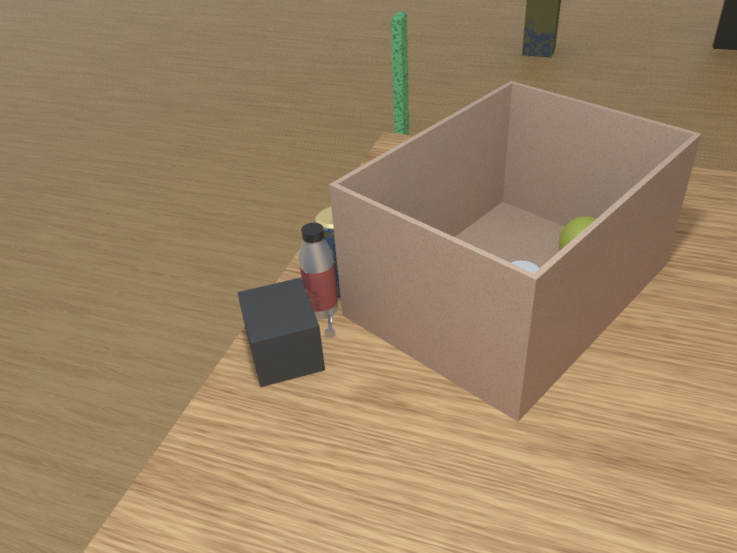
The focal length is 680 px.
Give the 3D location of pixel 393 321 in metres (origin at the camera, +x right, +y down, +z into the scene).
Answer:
(0.034, 0.059, 0.904)

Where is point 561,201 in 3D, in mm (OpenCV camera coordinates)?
(314, -122, 1110)

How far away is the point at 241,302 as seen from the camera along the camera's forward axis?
899 millimetres

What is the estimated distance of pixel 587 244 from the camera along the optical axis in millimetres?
753

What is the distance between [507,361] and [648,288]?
343 millimetres

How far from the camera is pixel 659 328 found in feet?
3.066

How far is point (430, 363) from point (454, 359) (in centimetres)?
5.0

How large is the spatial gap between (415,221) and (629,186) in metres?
0.411

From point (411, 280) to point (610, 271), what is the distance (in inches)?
9.88

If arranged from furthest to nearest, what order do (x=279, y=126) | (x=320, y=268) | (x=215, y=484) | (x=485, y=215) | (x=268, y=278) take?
1. (x=279, y=126)
2. (x=268, y=278)
3. (x=485, y=215)
4. (x=320, y=268)
5. (x=215, y=484)

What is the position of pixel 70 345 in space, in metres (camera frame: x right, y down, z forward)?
(-0.813, 0.187, 1.860)

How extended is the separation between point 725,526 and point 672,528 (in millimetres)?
54

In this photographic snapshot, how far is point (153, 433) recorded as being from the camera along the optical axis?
1.604m

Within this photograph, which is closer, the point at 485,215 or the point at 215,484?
the point at 215,484

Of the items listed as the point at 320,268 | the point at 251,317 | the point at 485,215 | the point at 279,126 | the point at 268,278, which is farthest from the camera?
the point at 279,126

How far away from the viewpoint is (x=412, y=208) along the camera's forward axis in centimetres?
99.9

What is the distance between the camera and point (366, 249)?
0.867 meters

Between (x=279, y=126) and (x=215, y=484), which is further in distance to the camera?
(x=279, y=126)

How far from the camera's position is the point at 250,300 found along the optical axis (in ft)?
2.960

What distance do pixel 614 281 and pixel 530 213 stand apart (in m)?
0.308

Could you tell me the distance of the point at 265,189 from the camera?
8.045ft

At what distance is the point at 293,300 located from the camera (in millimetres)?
896

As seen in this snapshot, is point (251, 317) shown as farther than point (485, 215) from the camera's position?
No
